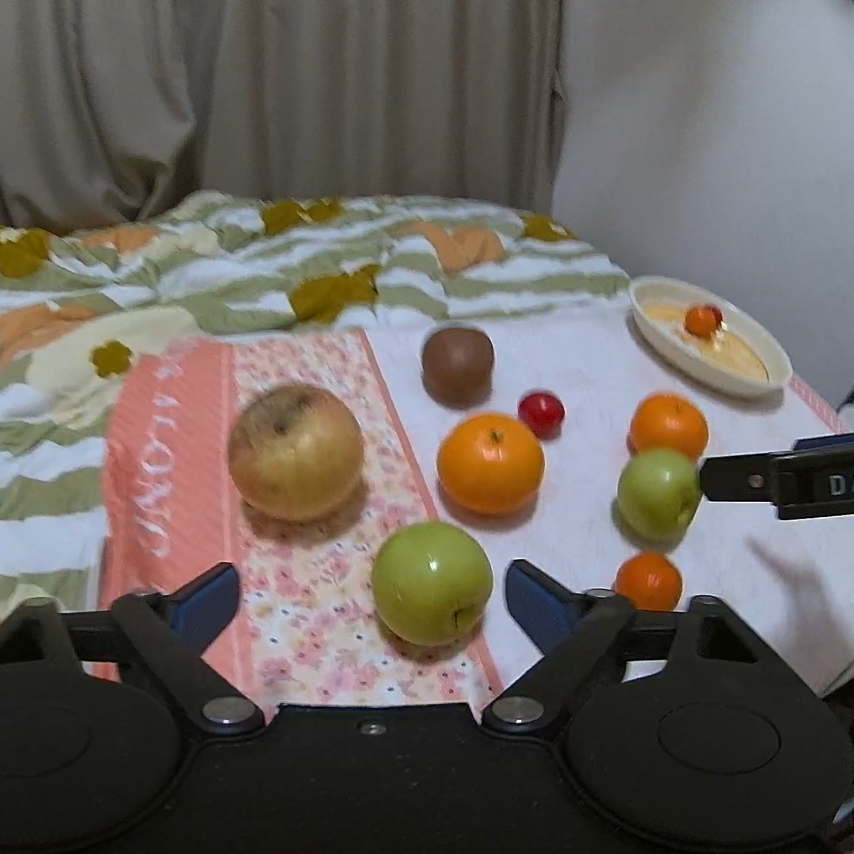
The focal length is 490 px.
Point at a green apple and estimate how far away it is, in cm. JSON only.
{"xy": [431, 582], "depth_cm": 19.2}
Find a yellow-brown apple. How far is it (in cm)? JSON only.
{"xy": [297, 452], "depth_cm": 22.6}
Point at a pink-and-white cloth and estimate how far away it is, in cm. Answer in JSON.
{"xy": [309, 618], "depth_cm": 22.5}
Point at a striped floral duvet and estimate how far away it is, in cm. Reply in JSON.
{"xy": [243, 276], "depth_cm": 82.9}
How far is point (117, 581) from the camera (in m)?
0.195
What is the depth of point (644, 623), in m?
0.088
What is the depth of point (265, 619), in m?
0.223
